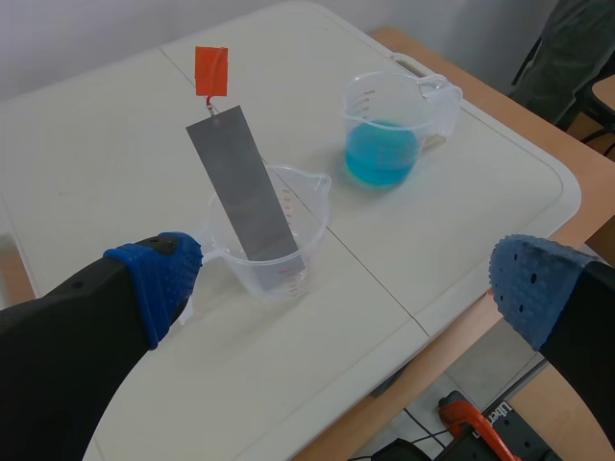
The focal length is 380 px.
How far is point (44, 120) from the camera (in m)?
0.45
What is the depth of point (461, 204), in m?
0.40
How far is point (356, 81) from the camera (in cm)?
38.6
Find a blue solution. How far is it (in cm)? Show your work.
Location: (381, 154)
Edge pixels: (346, 150), (414, 161)
Span in pixels = √((414 - 346)² + (161 - 150)²) = 69 px
True span ≈ 7.1 cm
Depth = focal length · true span / span in pixels = 380 · 7.1 / 69 = 39.1 cm
